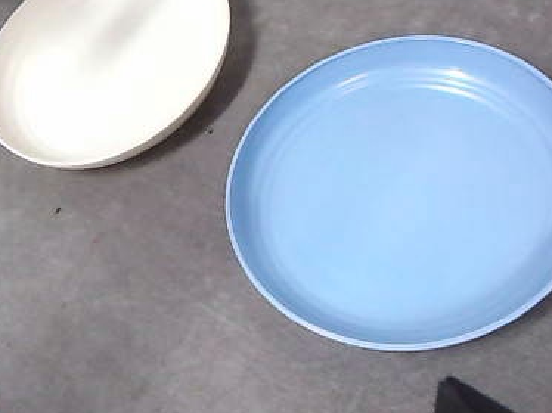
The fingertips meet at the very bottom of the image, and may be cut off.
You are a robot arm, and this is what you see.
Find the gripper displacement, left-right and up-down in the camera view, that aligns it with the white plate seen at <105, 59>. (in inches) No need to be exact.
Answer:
left by 3, up by 1
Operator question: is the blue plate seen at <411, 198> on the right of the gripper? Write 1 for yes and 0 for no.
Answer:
1
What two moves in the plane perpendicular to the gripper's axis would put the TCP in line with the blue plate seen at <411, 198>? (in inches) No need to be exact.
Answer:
right by 5, down by 2
